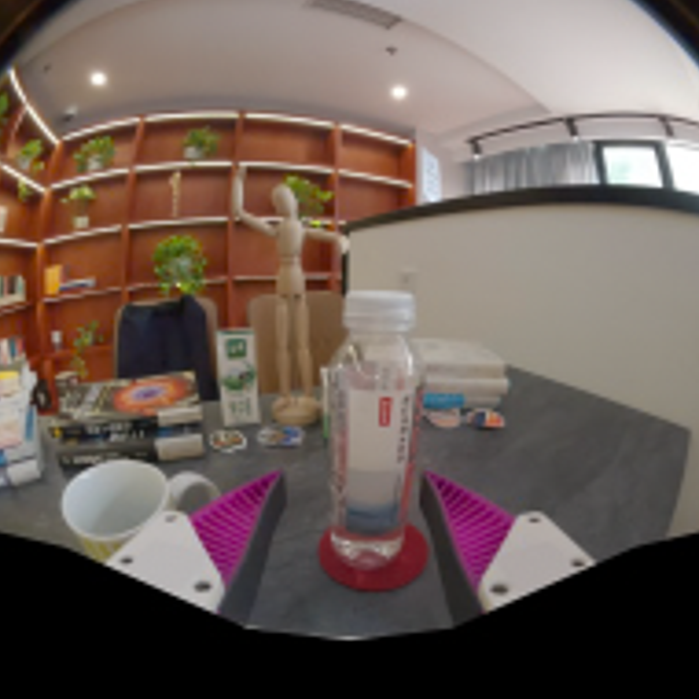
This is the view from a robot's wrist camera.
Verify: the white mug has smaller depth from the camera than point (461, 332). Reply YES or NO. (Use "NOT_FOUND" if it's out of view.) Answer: YES
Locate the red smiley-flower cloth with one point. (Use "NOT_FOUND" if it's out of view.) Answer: NOT_FOUND
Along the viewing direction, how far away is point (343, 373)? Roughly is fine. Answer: ~15 cm
